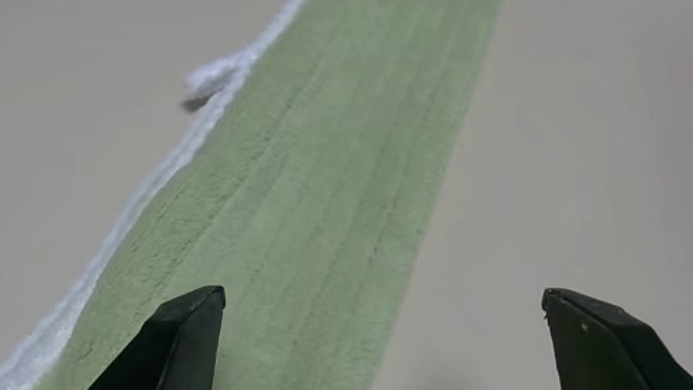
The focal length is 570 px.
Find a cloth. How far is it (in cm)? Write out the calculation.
Position in the image: (299, 207)
Edges: (145, 208), (369, 384)
Apparent size = √((369 - 145)² + (384 - 208)²) = 285 px
True size ≈ 10.8 cm
Distance from the camera = focal length × true size / apparent size = 570 × 10.8 / 285 = 21.6 cm
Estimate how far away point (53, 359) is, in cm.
19.1
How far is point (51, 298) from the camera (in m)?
0.212
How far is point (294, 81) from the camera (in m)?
0.266
